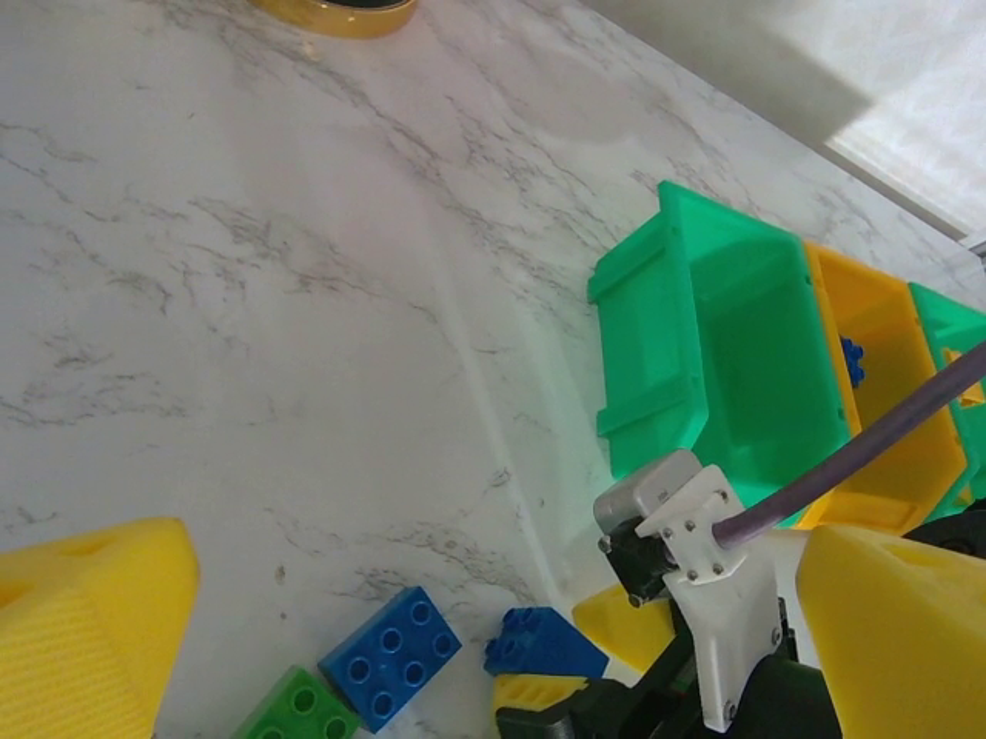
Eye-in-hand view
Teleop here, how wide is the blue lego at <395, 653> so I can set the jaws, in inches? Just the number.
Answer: 1.8
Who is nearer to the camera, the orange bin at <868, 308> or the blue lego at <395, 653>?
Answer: blue lego
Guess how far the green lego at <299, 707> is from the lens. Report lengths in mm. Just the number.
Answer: 217
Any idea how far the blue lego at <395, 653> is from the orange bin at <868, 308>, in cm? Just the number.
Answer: 41.9
